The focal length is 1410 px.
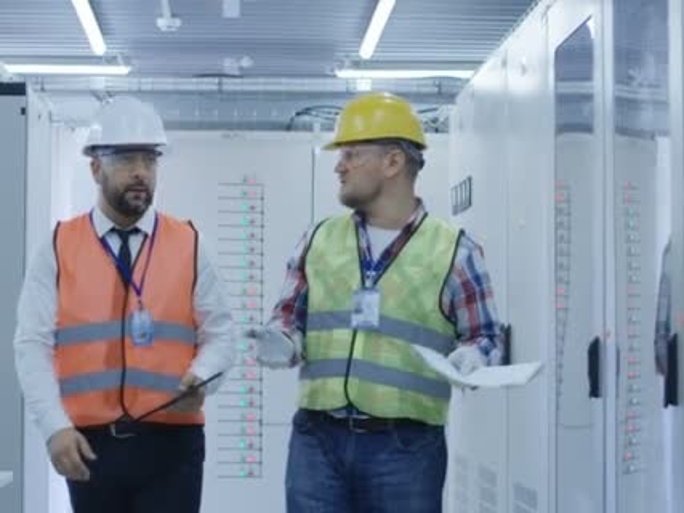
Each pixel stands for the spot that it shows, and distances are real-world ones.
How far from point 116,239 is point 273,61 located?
6.36m

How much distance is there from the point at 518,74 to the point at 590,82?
1.04 meters

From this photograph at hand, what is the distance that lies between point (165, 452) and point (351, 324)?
22.5 inches

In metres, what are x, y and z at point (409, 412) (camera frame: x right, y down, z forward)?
(0.16, 0.36, 3.29)

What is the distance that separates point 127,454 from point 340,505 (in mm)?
541

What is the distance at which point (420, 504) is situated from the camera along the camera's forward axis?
10.8 feet

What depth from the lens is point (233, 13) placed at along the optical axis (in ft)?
25.6

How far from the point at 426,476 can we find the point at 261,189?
3.97 metres

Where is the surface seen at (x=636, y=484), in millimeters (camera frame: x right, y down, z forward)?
(709, 549, 3407)

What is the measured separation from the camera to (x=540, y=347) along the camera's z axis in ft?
14.5

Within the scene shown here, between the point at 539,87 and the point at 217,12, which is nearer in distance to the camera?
the point at 539,87

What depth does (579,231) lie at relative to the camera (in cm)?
396

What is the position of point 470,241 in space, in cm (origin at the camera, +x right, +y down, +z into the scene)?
(31, -4, 343)

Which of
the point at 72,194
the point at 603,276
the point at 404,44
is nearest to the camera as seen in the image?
the point at 603,276

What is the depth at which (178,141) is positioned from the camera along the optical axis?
7128mm

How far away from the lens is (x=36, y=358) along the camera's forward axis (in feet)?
11.1

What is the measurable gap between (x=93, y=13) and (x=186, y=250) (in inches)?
198

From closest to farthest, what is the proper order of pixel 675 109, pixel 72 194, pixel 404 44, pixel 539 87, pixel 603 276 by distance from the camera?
pixel 675 109
pixel 603 276
pixel 539 87
pixel 72 194
pixel 404 44

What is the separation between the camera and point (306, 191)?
716 cm

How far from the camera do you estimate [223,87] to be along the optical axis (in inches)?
361

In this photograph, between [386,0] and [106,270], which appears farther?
[386,0]

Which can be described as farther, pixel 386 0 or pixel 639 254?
pixel 386 0

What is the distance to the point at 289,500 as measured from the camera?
3.37 metres
